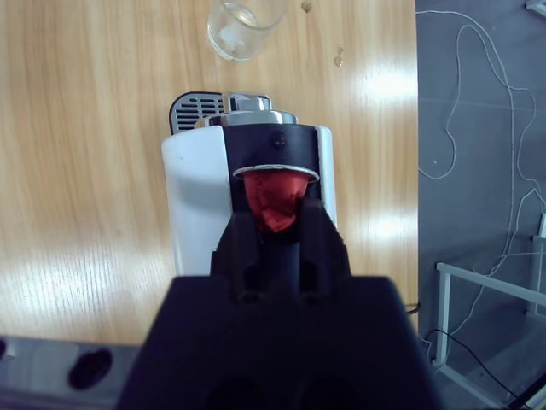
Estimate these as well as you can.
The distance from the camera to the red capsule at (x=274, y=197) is 110 mm.
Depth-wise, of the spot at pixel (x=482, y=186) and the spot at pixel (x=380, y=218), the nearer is the spot at pixel (x=380, y=218).
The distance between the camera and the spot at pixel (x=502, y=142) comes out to 1780 mm.
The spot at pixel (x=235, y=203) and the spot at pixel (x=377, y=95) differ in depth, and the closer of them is the spot at pixel (x=235, y=203).
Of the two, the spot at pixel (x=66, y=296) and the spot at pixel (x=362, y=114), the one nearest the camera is the spot at pixel (x=66, y=296).
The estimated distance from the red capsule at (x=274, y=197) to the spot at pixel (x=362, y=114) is 356 mm.
